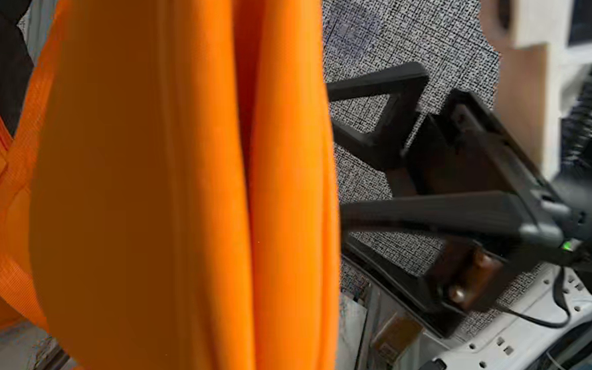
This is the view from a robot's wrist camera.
How far do you reckon the black bag at (2, 68) is from the surface at (332, 265)? (Unit: centimetres) Answer in a sentence. -> Going straight from the black bag at (2, 68) to the surface at (332, 265) covers 36.0 centimetres.
Is the black bag at (2, 68) nearer to the camera than the surface at (386, 52), or the other way round? Answer in a sentence. -> When the surface at (386, 52) and the black bag at (2, 68) are compared by distance to the camera, the closer is the black bag at (2, 68).
In the actual world, the surface at (557, 235) is how far from the surface at (13, 55)? (Unit: centimetres) Answer in a sentence. -> The straight-line distance between the surface at (557, 235) and the surface at (13, 55) is 36.6 centimetres.
In this picture, how far from the camera is the surface at (332, 265)? (Unit: centimetres) Answer in a sentence. -> From the viewpoint of this photo, the surface at (332, 265) is 7.1 centimetres away.
From the viewpoint of this shot, is the surface at (335, 311) under 10 centimetres away? -> Yes
Depth estimate for the surface at (405, 1), please. (Unit: centimetres) Answer in a sentence. -> The z-distance from the camera to the surface at (405, 1) is 61.0 centimetres.
Compare the depth of the surface at (414, 5) and the surface at (557, 235). Which is farther? Answer in a sentence. -> Comparing how far the surface at (414, 5) and the surface at (557, 235) are from the camera, the farther is the surface at (414, 5).
Where along the depth axis is the surface at (13, 55), counting from the camera? (Unit: centimetres) Answer in a sentence. -> The surface at (13, 55) lies at roughly 32.3 centimetres from the camera.
